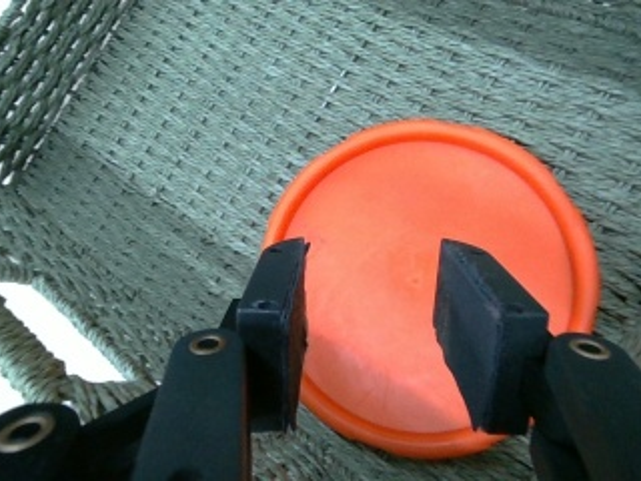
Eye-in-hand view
How far is the plate at (x=463, y=181) from where the picture was taken? -> 19.8 centimeters.
Tell me how far it is between the plate at (x=463, y=181) and pixel (x=555, y=407). -> 14.7 centimeters.
Find which of pixel (x=555, y=407) and pixel (x=205, y=83) lies farther from the camera. -> Pixel (x=205, y=83).
How much more distant than pixel (x=491, y=267) is pixel (x=93, y=365)? -> 19.4 centimeters.
How far back from the lens is pixel (x=167, y=263)? -> 27.0 centimeters.
Has pixel (x=157, y=171) got more than 57 centimeters of space between it and the camera? -> No.
